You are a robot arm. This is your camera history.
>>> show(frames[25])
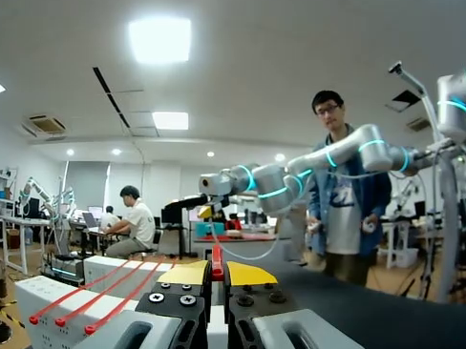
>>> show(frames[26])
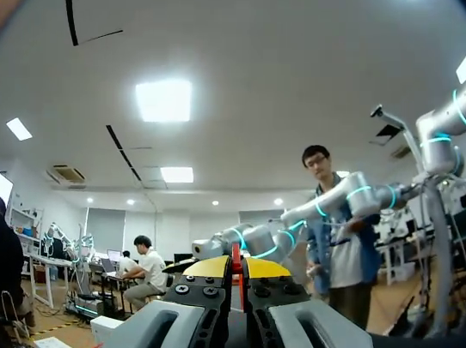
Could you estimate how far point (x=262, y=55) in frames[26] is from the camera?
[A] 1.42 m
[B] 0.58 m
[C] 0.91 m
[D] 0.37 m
A
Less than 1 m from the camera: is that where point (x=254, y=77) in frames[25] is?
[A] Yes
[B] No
B
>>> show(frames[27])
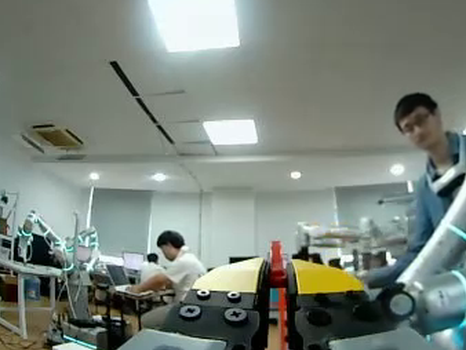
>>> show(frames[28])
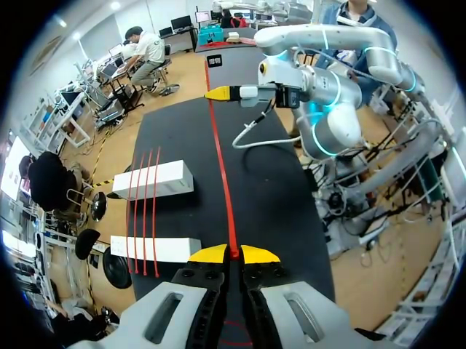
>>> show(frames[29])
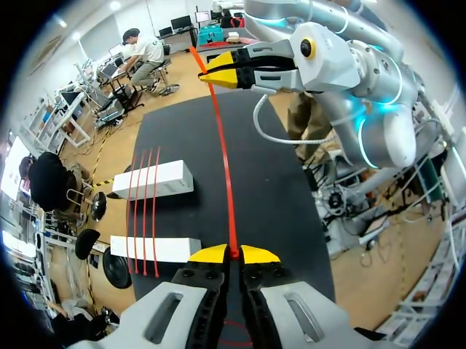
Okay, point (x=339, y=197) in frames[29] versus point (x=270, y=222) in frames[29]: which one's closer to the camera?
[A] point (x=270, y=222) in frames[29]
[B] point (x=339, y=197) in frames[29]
A
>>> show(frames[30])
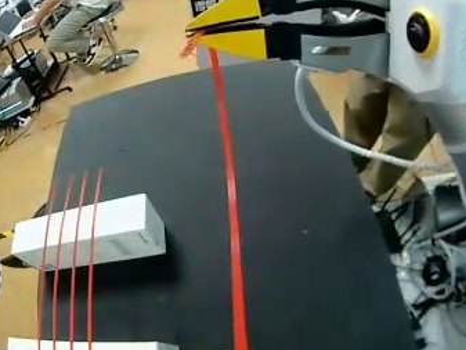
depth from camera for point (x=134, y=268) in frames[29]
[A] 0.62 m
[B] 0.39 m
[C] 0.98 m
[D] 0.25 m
B
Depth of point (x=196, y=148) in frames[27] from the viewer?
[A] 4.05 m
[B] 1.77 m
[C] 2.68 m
A
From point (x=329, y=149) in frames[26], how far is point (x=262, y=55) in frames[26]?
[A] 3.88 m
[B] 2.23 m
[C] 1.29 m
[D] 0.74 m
B
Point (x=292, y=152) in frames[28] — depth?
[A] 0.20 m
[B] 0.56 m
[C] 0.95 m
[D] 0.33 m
B
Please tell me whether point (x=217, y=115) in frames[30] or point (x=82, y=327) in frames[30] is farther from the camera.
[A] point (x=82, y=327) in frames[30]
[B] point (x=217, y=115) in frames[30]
B
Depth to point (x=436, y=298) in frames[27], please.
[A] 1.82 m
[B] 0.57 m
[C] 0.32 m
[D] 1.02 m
C
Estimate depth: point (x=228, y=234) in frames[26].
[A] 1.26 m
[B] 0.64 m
B
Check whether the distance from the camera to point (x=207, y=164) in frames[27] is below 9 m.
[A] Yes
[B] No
A
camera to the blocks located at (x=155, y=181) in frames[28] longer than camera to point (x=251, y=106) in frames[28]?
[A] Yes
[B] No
A
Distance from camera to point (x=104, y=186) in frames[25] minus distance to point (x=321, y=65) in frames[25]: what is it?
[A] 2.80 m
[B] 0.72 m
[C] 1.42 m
A
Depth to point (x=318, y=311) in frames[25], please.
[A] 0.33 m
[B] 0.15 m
A
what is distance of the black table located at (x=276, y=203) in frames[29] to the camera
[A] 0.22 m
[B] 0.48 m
B
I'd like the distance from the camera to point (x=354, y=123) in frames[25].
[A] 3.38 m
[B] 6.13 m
A
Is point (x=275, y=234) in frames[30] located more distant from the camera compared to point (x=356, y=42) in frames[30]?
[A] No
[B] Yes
B
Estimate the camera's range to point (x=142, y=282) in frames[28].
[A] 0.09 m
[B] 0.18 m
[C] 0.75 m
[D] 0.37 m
D
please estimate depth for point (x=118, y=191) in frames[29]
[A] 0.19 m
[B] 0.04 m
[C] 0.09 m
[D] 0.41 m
D
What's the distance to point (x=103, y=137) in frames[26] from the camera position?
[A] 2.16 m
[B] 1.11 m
A
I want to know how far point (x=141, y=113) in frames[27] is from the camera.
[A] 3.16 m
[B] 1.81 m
A
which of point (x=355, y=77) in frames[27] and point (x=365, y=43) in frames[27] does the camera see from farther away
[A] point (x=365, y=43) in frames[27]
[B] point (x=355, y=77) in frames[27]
B
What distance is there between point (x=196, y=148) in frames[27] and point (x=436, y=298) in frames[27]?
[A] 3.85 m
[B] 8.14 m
A
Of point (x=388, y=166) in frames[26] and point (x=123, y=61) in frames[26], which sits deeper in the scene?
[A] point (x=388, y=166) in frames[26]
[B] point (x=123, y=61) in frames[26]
A
